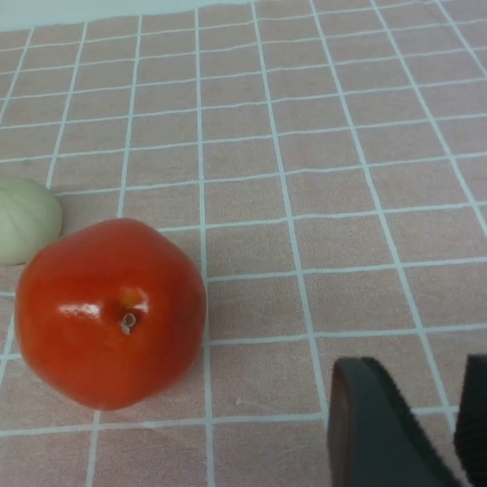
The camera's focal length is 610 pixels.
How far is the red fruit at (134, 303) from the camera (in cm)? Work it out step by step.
Physical size ≈ 7.8 cm
Opposite edges: (23, 356), (199, 273)
Size in the image = sqrt((199 - 23)^2 + (356 - 273)^2) = 195 px
Distance from the camera = focal length * physical size / size in the image = 610 * 7.8 / 195 = 24.4 cm
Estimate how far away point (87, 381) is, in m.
0.234
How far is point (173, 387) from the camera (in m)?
0.276
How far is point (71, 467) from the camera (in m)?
0.257
